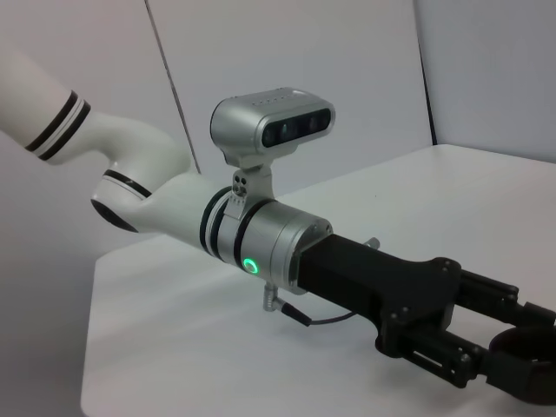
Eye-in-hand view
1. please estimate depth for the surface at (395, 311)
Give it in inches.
11.7 in
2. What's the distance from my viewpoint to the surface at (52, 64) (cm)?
68.2 cm
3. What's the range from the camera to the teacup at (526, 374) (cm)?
26.9 cm
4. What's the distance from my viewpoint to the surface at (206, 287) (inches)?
23.0 in
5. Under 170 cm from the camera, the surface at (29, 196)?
Yes
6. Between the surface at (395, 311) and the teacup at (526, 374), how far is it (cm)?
7.1 cm
